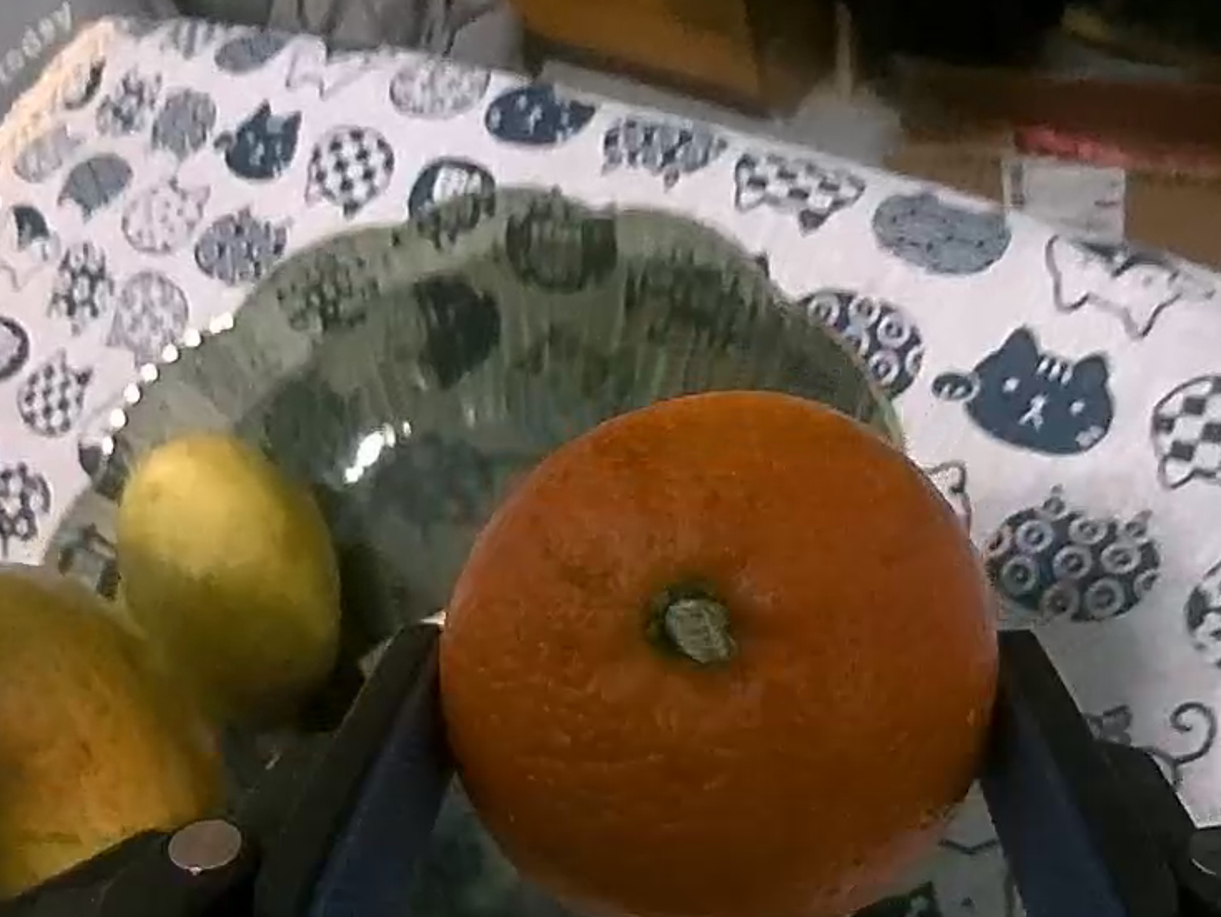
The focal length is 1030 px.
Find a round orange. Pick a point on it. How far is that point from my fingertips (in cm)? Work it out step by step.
Where the fingertips would meet: at (721, 674), depth ≈ 12.9 cm
Round orange: at (724, 624), depth ≈ 8.9 cm
Forward = object depth - fingertip depth = 8.9 - 12.9 = -4.0 cm
Right of the fingertips ≈ 0.0 cm
Down from the fingertips ≈ -1.6 cm
Distance = sqrt(forward^2 + right^2 + down^2) = sqrt((-4.0)^2 + 0.0^2 + (-1.6)^2) = 4.3 cm
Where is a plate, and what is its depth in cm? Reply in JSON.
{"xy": [410, 370], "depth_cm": 31.6}
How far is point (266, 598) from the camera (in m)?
0.237
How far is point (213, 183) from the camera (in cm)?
37.5
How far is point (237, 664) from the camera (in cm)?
23.5
